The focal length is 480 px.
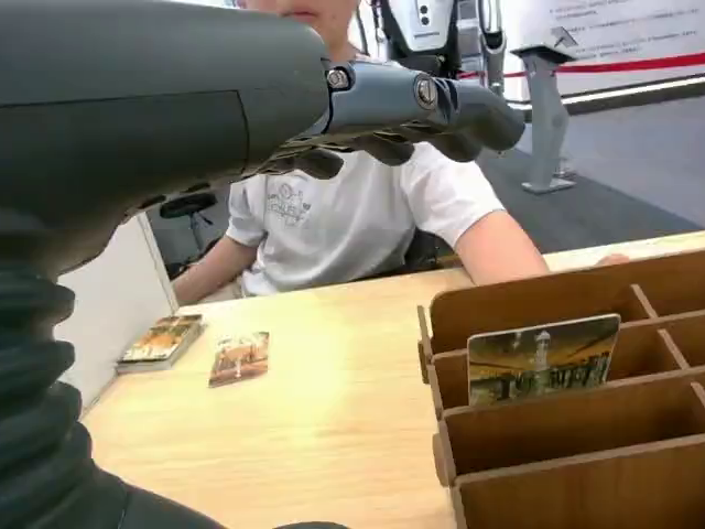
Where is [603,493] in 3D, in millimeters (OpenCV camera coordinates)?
(86, 79, 157)

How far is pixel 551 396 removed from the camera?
0.174 metres

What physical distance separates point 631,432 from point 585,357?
4.3 cm

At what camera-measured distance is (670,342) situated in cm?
18.0

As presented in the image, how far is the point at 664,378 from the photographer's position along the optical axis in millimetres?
167

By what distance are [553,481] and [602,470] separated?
1.6cm

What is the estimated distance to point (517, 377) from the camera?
0.555 ft

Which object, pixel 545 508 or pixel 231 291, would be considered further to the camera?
pixel 231 291

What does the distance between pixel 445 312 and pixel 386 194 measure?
1.449 ft

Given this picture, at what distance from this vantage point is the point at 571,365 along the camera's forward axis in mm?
165

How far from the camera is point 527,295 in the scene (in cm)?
21.3

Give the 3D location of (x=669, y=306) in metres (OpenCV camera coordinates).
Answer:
(0.147, 0.020, 0.210)

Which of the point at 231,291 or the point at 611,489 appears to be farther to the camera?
the point at 231,291

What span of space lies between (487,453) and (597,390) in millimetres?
49

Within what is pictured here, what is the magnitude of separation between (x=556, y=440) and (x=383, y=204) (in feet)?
1.612

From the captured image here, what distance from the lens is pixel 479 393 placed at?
0.175 meters

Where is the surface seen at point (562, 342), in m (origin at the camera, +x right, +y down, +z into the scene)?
(0.071, 0.026, 0.157)

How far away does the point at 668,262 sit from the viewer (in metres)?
0.204

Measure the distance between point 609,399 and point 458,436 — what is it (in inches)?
2.29

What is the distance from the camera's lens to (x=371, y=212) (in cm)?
65.1
